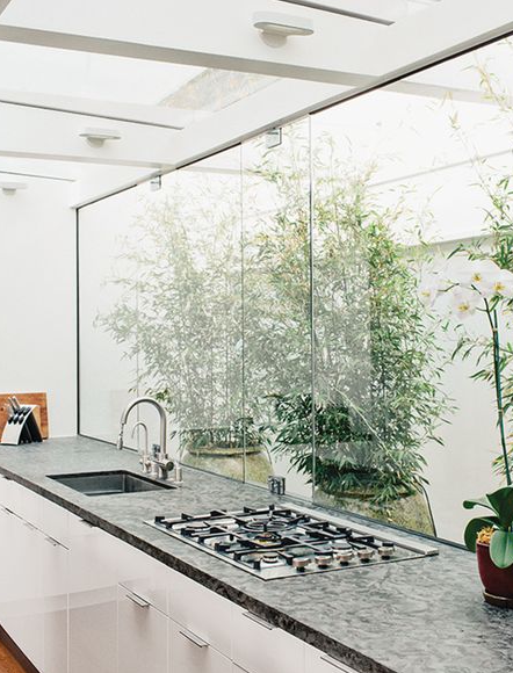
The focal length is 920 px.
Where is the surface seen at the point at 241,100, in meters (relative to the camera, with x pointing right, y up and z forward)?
(-0.06, 0.95, 3.76)

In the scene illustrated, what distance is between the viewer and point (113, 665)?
9.86 feet

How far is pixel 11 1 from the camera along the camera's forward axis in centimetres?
240

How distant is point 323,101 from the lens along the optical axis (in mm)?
3238

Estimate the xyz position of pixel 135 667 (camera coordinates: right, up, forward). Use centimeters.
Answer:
(-38, -103, 282)

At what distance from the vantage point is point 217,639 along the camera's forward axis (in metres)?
2.28

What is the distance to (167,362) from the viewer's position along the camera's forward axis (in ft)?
14.6

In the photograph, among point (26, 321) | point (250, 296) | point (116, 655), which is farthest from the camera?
point (26, 321)

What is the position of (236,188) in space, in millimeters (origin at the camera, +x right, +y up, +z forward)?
(-85, 621, 3893)

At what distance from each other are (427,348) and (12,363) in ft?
10.9

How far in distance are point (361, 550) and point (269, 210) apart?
1.62 m

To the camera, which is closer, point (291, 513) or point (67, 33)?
point (67, 33)

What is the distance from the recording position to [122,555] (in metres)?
2.91

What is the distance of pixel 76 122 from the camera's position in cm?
422

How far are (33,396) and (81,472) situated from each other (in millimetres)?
1468

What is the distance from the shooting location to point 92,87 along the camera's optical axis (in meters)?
3.66

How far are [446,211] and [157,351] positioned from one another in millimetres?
2221

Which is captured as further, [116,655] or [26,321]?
[26,321]

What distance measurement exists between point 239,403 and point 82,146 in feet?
4.61

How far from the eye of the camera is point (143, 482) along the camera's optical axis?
13.2 ft

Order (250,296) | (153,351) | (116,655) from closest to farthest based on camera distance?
(116,655) → (250,296) → (153,351)

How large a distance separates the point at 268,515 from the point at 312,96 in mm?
1475
